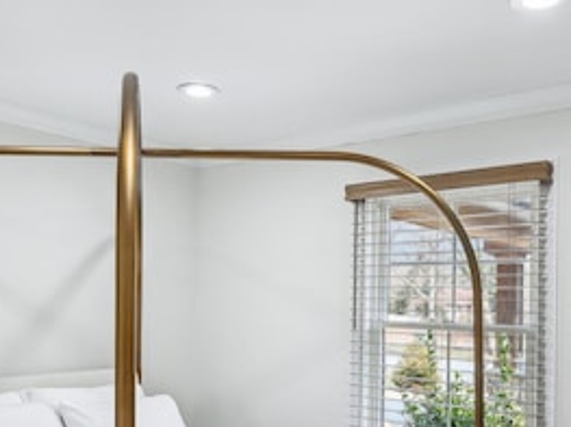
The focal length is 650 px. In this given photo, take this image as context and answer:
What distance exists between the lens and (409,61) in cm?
273

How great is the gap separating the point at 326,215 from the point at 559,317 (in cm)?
140

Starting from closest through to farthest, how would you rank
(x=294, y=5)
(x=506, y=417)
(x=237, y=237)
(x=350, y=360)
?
(x=294, y=5) → (x=506, y=417) → (x=350, y=360) → (x=237, y=237)

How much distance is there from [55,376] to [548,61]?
9.22 feet

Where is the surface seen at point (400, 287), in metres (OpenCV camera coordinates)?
(0.61, 0.40, 3.38)

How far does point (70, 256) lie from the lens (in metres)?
3.68

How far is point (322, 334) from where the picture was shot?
363 cm

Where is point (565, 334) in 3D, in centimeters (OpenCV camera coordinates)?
(126, 55, 280)

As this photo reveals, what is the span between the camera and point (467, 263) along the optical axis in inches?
114

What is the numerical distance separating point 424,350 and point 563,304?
2.44 feet

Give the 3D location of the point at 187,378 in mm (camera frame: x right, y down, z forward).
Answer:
(-628, 1087, 4212)

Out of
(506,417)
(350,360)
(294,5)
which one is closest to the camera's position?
(294,5)

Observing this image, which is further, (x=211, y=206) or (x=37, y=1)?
(x=211, y=206)

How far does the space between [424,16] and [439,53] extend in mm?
341

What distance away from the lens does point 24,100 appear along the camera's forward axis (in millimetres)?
3391

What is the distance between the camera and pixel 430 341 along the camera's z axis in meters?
3.23

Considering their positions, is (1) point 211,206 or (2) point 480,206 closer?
(2) point 480,206

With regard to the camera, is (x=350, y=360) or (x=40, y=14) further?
(x=350, y=360)

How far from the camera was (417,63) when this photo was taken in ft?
9.01

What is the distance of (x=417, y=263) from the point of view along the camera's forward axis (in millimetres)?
3319

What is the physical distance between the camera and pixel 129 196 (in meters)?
1.40

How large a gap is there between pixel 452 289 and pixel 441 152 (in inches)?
27.6

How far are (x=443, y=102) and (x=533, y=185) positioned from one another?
596mm
